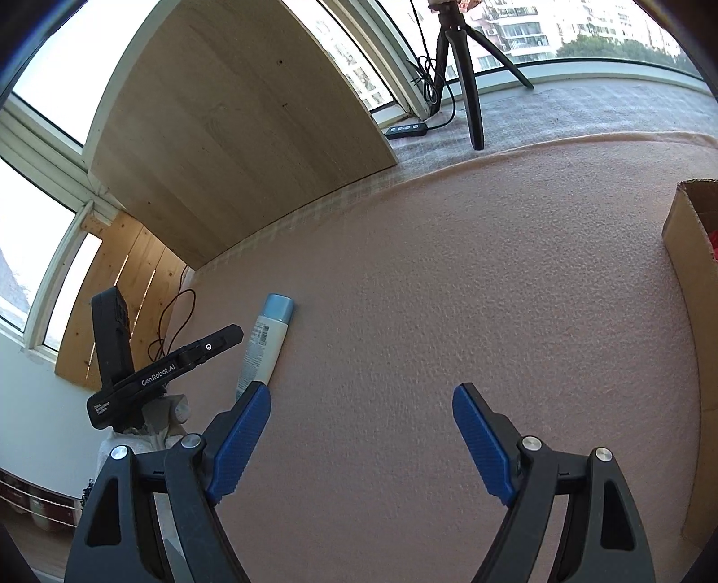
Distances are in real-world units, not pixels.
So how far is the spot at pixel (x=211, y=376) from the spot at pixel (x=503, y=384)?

39.8 centimetres.

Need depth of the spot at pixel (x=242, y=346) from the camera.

35.7 centimetres.

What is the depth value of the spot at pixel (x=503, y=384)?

17.3 centimetres.

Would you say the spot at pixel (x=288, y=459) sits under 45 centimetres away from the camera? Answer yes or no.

Yes.

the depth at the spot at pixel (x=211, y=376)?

38.2 centimetres.

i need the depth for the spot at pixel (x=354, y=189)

36.2 centimetres.

